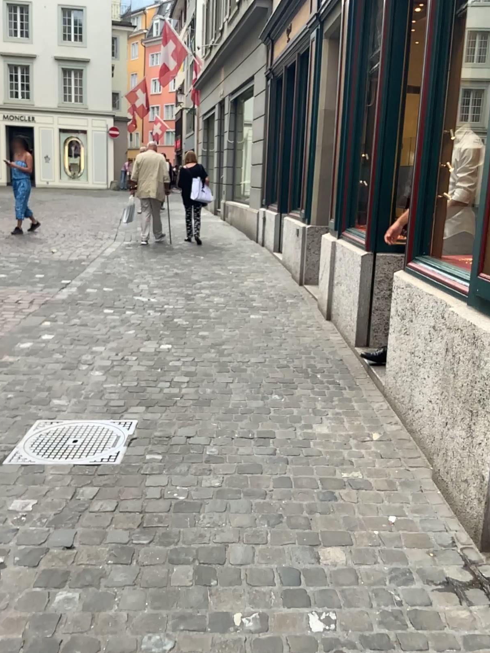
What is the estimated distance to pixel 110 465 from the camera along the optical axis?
2918mm

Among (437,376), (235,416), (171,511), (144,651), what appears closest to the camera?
(144,651)

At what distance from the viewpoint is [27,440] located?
3.13 metres

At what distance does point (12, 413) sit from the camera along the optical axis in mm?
3481

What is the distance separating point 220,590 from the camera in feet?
6.84

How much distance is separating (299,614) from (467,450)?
0.90m

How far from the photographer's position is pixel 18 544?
2.31 m

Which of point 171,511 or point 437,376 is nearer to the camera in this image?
point 171,511

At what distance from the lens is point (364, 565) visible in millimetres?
2225

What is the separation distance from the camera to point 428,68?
10.8 ft

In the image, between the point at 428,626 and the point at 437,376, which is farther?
the point at 437,376

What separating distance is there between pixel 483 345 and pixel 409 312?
3.38 ft

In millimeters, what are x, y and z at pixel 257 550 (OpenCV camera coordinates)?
(43, 777, 2298)

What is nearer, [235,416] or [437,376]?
[437,376]

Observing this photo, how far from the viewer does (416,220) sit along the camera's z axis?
348 centimetres

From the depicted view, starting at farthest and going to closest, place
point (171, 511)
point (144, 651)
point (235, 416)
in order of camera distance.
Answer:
1. point (235, 416)
2. point (171, 511)
3. point (144, 651)

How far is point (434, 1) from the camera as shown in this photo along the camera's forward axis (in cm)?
321

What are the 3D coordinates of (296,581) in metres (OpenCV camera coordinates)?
(0.17, 0.82, 2.14)

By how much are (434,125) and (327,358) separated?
6.04ft

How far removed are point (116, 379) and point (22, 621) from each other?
2.18 m

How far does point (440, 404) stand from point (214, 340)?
246 centimetres

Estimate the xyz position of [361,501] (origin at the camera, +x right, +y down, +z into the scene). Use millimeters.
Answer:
(466, 702, 2640)

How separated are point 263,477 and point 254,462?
6.2 inches
